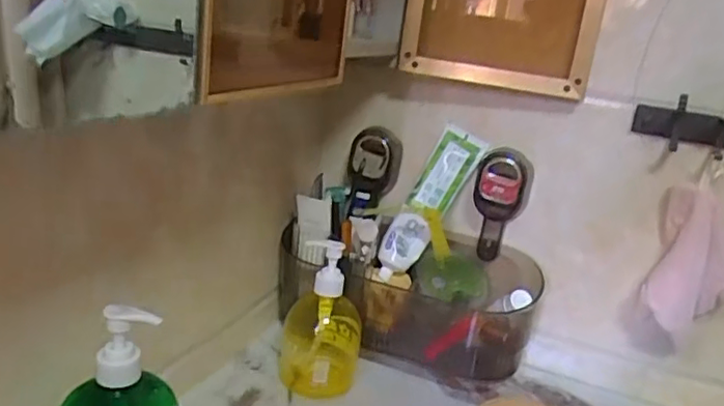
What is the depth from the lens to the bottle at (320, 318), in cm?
70.5
